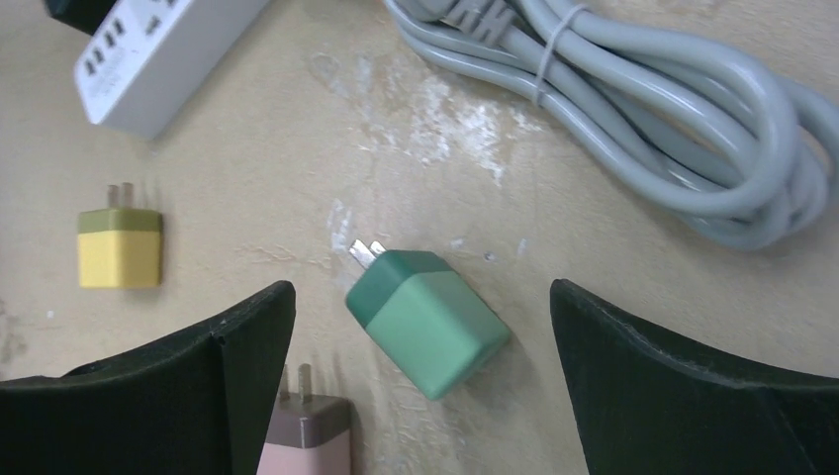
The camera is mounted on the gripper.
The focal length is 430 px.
On a mirror-reversed display of this view, which side of the loose yellow plug at pixel (120, 246) would the green plug at pixel (427, 322) show up on, right or left?
Left
Which of the gripper's sides, right or left, faces the loose yellow plug at pixel (120, 246) from the wrist camera's view?
Left
A helper must lay a rope straight from the camera to one object. Which requires the shortest rope, the loose yellow plug at pixel (120, 246) or the green plug at pixel (427, 322)?
The green plug
If the camera were focused on the loose yellow plug at pixel (120, 246), would switching to the green plug at pixel (427, 322) mean focusing nearer?
Yes
